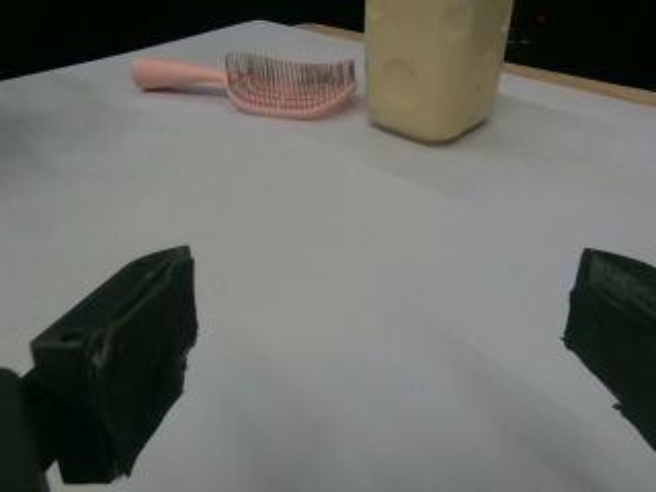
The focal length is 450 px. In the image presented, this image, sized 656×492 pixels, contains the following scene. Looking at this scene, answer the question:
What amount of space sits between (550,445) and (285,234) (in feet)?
0.524

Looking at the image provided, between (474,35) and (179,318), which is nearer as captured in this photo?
(179,318)

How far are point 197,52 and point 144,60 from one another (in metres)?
0.135

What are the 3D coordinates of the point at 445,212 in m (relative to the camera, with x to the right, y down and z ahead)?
(0.069, -0.020, 0.260)

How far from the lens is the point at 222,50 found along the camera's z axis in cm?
54.7

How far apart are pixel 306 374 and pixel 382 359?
3.1 centimetres

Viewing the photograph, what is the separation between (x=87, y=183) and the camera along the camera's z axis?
307 millimetres

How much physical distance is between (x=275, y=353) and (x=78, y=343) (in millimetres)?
131

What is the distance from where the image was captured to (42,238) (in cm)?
26.1

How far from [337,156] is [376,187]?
50 mm

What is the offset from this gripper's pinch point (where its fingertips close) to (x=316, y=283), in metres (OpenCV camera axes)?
(-0.016, 0.012, 0.107)

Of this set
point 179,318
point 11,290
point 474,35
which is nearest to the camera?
point 179,318

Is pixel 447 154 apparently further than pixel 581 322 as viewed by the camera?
Yes

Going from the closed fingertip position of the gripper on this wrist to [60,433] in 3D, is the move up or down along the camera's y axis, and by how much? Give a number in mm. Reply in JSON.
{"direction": "down", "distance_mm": 21}

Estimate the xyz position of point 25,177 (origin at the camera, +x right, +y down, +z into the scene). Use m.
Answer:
(-0.215, -0.049, 0.319)

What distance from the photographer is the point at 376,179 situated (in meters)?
0.293

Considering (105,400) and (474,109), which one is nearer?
(105,400)

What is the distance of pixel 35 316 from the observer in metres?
0.211

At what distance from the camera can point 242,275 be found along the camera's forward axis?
226 mm

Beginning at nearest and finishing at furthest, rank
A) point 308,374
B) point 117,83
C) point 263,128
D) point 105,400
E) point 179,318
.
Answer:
point 105,400, point 179,318, point 308,374, point 263,128, point 117,83

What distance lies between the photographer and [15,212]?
28.4cm

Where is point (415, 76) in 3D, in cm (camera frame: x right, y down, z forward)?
(5.8, -11.3, 29.7)

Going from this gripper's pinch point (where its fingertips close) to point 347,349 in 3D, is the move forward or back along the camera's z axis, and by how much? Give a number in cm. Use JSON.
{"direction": "forward", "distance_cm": 7.5}

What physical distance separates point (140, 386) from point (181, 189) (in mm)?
239

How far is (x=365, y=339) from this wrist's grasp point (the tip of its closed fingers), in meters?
0.085

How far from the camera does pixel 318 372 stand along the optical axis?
179mm

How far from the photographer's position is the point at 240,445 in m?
0.157
